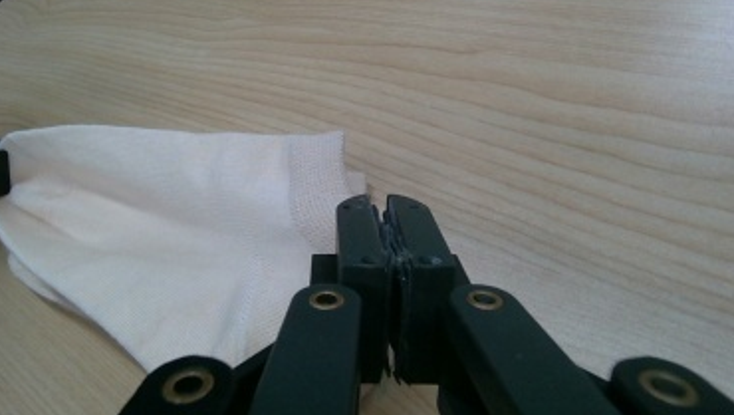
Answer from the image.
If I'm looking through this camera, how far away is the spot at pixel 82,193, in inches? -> 7.3 in
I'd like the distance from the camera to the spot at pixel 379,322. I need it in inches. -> 3.1 in
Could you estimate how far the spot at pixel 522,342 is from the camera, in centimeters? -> 6.1 cm
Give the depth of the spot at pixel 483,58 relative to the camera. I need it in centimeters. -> 18.6 cm
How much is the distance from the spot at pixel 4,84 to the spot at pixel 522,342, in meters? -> 0.396 m
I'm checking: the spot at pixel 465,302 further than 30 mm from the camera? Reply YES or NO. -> YES
